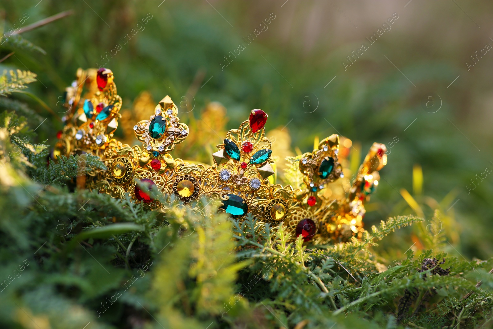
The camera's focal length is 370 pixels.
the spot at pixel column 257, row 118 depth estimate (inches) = 7
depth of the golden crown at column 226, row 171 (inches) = 7
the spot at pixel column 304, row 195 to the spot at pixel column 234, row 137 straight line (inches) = 2
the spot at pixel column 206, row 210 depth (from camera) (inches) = 6
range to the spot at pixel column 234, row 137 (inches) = 7
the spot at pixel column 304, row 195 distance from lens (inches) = 8
